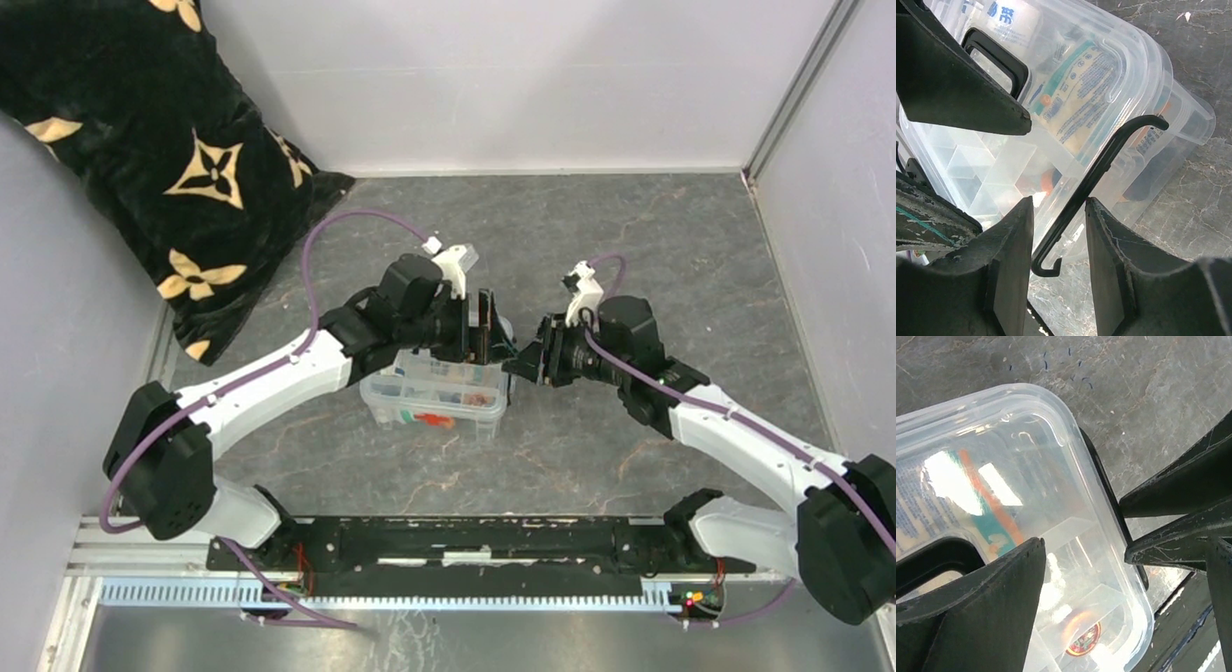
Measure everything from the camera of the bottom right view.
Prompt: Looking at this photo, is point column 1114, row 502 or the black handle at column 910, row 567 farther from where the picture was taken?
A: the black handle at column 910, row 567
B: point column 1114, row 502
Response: B

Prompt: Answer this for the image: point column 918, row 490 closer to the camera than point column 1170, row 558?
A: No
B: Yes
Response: A

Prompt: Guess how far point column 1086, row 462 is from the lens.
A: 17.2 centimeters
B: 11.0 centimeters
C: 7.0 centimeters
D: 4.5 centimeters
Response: A

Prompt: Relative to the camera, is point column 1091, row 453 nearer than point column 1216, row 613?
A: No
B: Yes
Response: A

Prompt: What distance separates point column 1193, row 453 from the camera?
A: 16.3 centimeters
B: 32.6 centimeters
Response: A

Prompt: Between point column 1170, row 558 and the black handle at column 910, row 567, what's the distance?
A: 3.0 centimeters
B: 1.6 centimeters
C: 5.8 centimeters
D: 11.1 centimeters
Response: D

